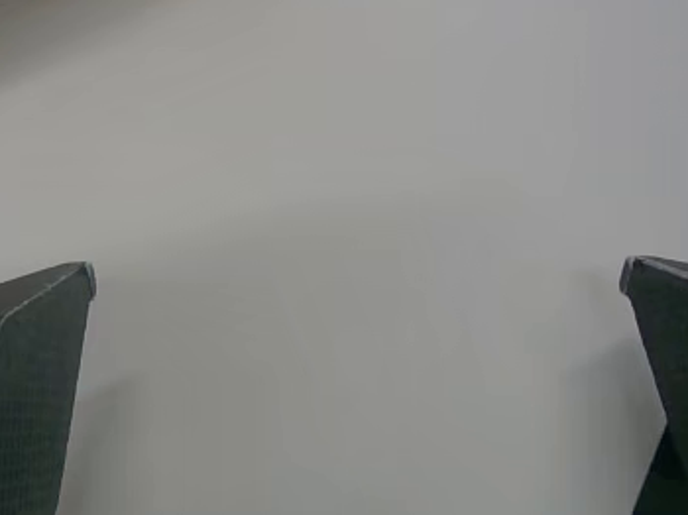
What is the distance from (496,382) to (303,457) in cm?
3.0

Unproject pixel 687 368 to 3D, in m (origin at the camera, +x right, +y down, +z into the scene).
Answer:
(0.040, 0.013, 0.095)

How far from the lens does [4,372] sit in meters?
0.071

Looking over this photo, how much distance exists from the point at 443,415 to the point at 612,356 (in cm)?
2.6

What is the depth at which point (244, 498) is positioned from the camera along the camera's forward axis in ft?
0.341

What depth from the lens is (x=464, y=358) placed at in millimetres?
117

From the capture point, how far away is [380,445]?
110 millimetres

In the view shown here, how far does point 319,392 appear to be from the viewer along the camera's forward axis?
0.373 ft

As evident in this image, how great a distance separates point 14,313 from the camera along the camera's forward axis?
7.5 centimetres

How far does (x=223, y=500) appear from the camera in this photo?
0.339ft

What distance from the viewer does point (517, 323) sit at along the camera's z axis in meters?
0.119

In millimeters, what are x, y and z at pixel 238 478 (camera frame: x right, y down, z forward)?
(-14, 30, 105)

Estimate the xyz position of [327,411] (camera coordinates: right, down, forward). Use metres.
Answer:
(-0.003, 0.022, 0.112)

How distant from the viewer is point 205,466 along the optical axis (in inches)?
4.16
